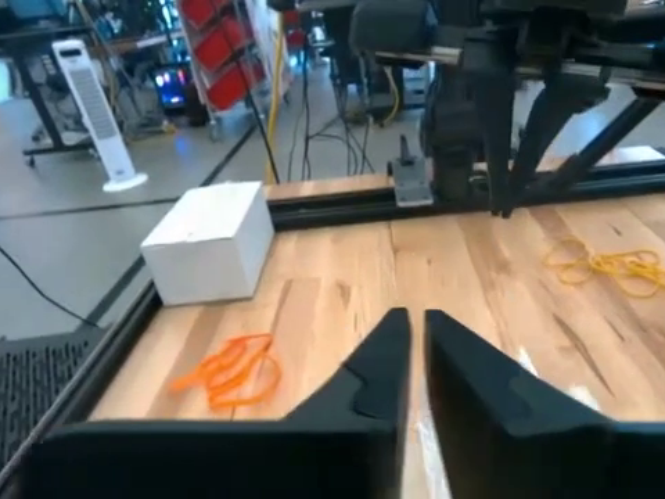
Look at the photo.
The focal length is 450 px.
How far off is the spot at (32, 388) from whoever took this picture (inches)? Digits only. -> 26.6
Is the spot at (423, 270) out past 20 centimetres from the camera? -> yes
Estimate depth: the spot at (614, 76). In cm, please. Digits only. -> 20.9
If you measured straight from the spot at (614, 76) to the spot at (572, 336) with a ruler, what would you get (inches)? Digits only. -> 9.7
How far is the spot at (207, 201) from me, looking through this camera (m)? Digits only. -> 0.569
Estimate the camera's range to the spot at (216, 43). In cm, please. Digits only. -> 351.9
